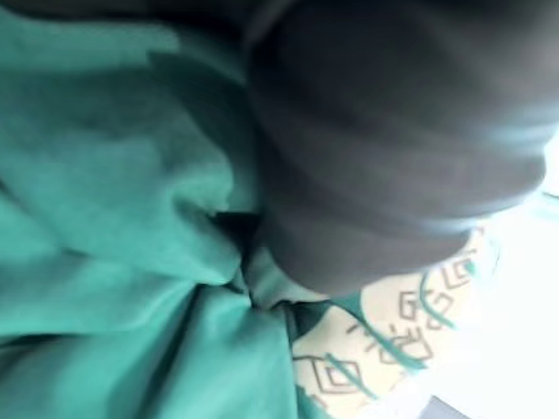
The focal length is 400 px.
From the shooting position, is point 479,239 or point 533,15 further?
point 479,239

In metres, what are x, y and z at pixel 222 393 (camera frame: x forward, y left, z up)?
(0.108, 0.016, -0.052)

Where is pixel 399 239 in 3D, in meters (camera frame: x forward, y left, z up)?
(0.095, -0.027, -0.007)

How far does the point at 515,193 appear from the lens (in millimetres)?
88

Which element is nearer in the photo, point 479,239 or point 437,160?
point 437,160

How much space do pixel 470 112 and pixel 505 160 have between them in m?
0.017

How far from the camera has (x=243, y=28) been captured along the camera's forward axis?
0.248ft

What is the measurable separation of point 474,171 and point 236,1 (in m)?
0.056

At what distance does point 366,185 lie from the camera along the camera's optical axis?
85 millimetres

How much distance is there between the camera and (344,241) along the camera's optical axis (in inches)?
3.68

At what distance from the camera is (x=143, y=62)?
0.084 meters

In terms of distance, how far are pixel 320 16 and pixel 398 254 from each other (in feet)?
0.181

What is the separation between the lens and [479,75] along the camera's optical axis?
6.9cm

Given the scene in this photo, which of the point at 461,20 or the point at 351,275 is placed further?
the point at 351,275

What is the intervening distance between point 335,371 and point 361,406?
0.051ft

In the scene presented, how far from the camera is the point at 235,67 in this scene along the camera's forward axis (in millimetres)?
86

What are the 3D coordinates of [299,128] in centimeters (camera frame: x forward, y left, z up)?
(8.1, -0.4, 1.6)

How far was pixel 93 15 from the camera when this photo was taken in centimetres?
8.0

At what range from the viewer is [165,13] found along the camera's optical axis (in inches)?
3.20

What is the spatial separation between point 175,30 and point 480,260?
0.110 meters

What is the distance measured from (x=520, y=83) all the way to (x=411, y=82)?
0.017 meters
